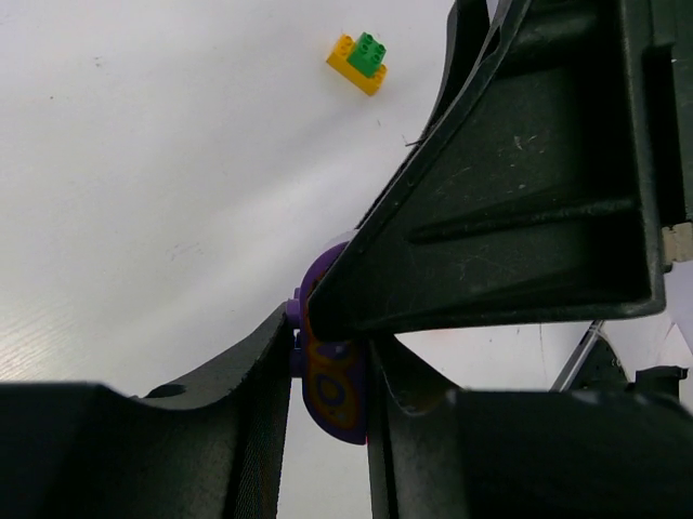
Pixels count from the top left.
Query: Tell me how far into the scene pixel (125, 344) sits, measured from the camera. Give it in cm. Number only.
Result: 31.3
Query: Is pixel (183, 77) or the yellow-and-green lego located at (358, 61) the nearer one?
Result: pixel (183, 77)
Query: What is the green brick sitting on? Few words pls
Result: the yellow brick
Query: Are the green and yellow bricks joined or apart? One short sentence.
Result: They are joined together.
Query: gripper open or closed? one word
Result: Closed
